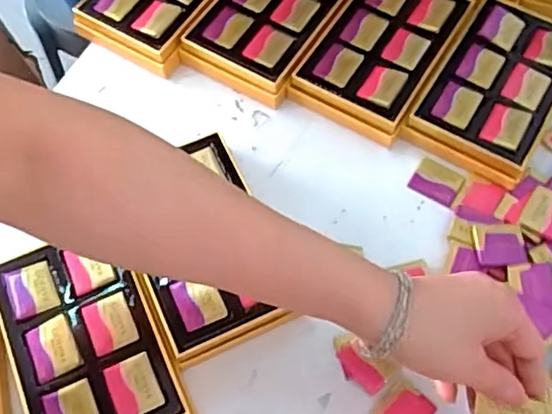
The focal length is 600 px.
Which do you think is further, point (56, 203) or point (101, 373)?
point (101, 373)

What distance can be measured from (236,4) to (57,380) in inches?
14.36

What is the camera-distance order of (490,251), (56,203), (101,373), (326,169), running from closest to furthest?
(56,203), (101,373), (490,251), (326,169)

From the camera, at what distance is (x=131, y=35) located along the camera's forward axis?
560 mm

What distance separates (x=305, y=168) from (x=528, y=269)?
0.20m

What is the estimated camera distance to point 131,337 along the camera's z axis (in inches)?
16.57

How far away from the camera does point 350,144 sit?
52.6 cm

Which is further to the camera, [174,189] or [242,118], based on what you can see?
[242,118]

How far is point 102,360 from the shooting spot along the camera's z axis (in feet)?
1.36

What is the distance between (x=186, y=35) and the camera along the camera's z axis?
55.0cm

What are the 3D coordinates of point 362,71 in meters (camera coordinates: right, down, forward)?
(0.076, -0.119, 0.531)

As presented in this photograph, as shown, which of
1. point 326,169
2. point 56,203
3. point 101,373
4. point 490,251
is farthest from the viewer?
point 326,169

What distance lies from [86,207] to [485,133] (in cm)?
34.1

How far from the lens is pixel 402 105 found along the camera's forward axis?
51.3cm

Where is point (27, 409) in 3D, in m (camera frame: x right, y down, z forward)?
(-0.169, 0.138, 0.403)

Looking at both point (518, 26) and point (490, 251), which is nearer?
point (490, 251)

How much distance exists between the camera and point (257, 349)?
1.489 feet

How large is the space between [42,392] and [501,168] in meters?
0.39

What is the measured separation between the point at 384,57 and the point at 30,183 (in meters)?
0.35

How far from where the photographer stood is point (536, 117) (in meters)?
0.50

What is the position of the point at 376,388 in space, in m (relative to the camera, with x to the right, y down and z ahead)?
(0.072, 0.131, 0.429)

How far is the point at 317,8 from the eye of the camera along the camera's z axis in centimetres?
56.4

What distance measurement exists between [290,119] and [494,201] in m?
0.19
